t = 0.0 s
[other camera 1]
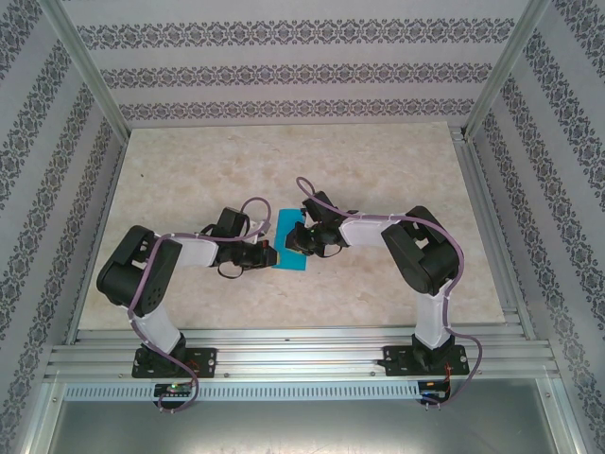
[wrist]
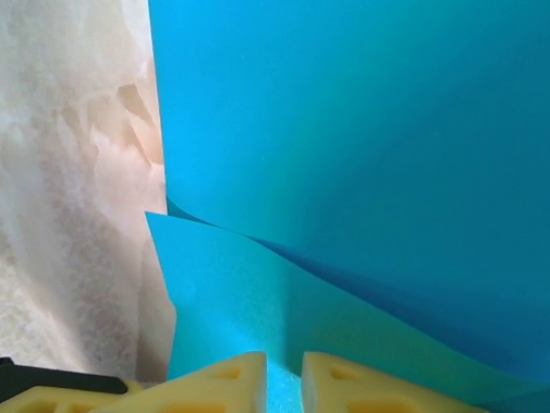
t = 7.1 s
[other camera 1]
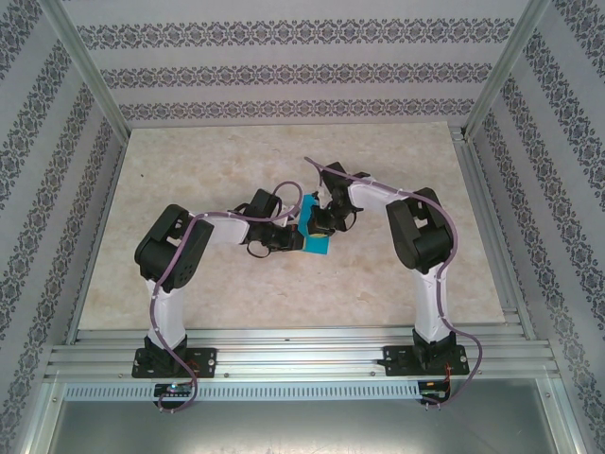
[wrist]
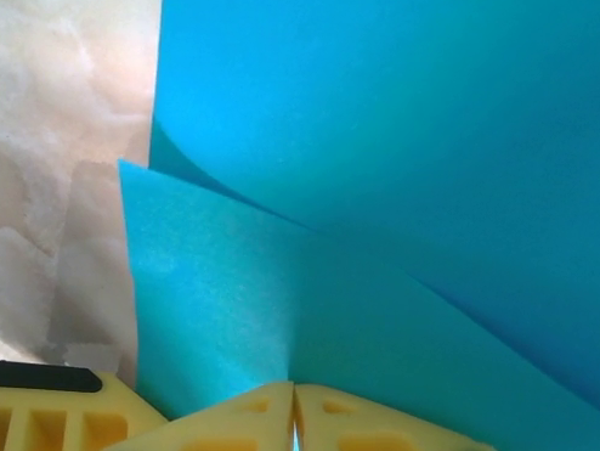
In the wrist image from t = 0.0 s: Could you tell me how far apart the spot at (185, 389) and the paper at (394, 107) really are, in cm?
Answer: Roughly 5.7 cm.
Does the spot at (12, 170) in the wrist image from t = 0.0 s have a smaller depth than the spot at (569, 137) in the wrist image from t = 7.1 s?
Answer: No.
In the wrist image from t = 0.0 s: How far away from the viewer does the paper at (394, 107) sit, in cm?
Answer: Roughly 6.2 cm.
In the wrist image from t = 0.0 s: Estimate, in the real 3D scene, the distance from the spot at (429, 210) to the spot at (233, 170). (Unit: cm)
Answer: Roughly 4.1 cm.
